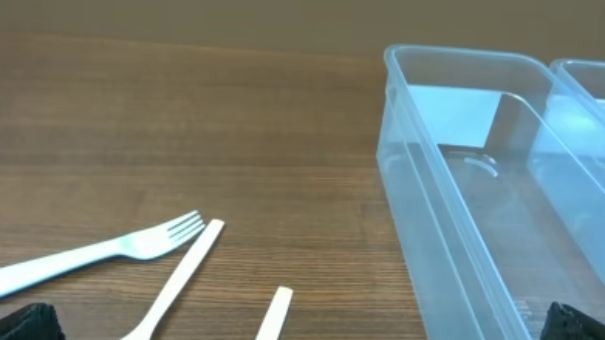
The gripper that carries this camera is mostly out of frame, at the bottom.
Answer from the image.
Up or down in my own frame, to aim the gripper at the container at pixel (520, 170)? down
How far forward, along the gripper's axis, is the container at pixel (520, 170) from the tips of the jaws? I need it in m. 0.320
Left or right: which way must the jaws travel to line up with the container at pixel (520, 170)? right
